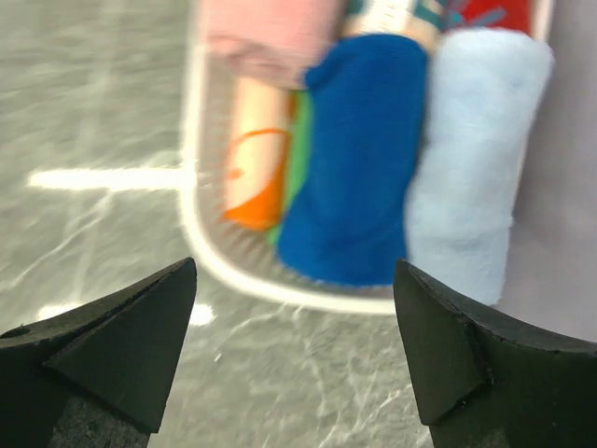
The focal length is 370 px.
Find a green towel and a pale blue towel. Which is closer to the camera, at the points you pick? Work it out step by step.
Green towel: at (298, 140), depth ≈ 29.0 cm
Pale blue towel: at (476, 159), depth ≈ 22.8 cm
Depths: 22.8 < 29.0
Closer to the camera: pale blue towel
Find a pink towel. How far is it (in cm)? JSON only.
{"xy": [270, 37], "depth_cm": 20.6}
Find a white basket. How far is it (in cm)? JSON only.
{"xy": [244, 282], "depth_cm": 27.1}
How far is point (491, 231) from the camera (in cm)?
23.5
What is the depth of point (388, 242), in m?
0.236
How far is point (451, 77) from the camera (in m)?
0.230
